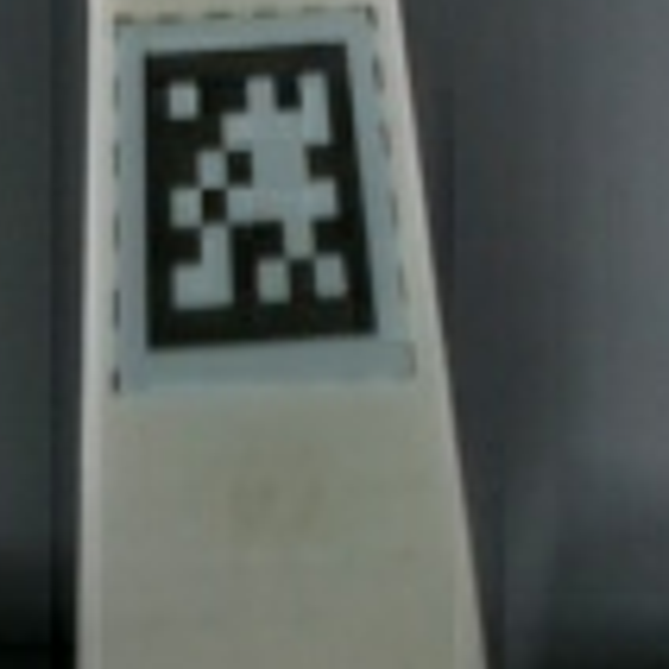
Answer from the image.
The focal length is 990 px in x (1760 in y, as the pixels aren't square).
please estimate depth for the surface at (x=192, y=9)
9.3 centimetres
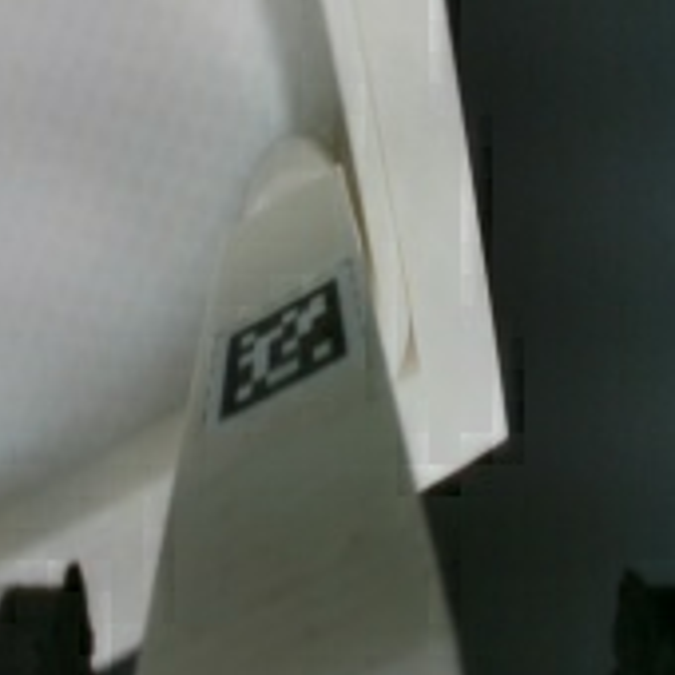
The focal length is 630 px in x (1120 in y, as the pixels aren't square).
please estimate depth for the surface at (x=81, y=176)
17.9 centimetres
